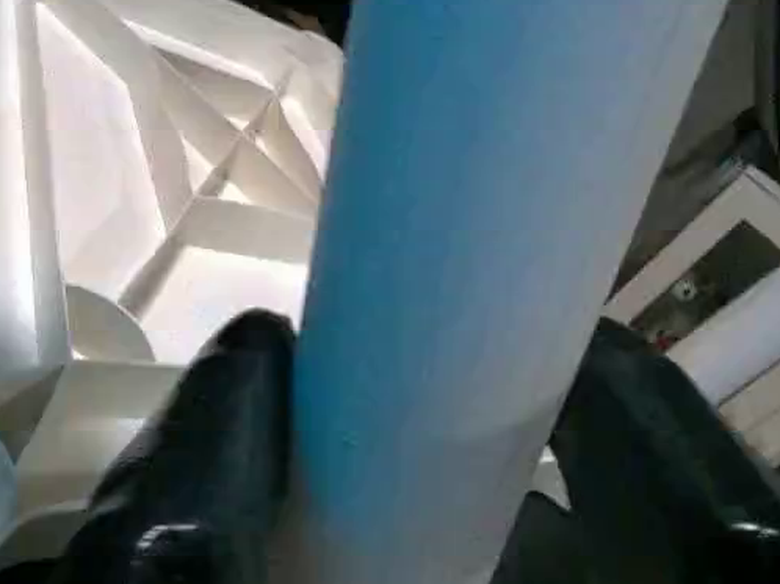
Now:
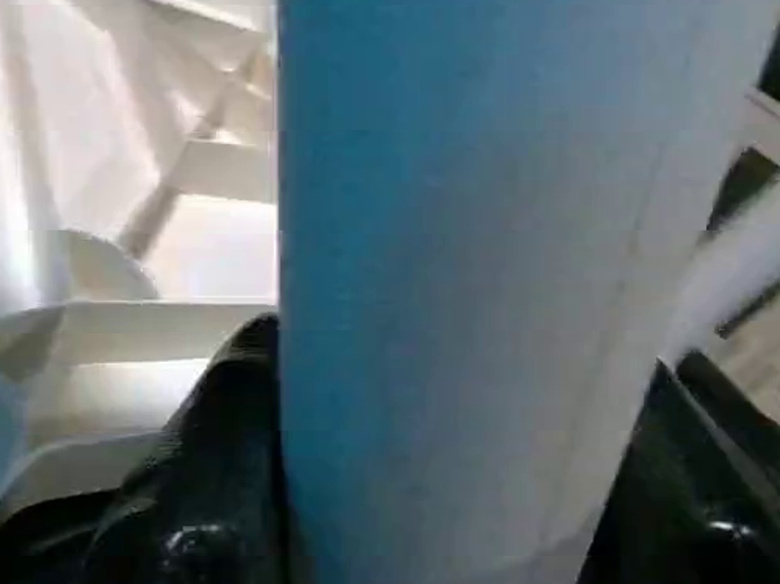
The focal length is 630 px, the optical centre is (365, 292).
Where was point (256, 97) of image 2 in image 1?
[264, 154]
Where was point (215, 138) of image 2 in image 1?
[222, 195]
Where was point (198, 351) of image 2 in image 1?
hidden
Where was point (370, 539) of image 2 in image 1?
out of view
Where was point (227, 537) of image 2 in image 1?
on the gripper
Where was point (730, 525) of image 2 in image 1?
on the gripper
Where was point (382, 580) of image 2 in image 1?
out of view
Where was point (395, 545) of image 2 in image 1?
out of view
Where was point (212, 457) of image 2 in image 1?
on the gripper
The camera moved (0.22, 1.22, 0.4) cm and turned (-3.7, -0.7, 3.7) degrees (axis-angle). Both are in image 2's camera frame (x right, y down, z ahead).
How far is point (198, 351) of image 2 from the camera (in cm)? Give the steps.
In image 1: hidden, so can't triangulate
Depth by eye ≈ 23.3 cm
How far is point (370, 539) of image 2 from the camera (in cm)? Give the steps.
In image 1: out of view, so can't triangulate
Depth by eye ≈ 6.5 cm
